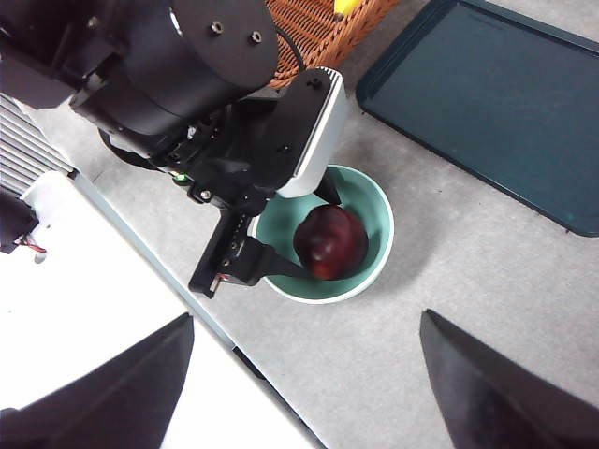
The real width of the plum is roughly 2 inches.
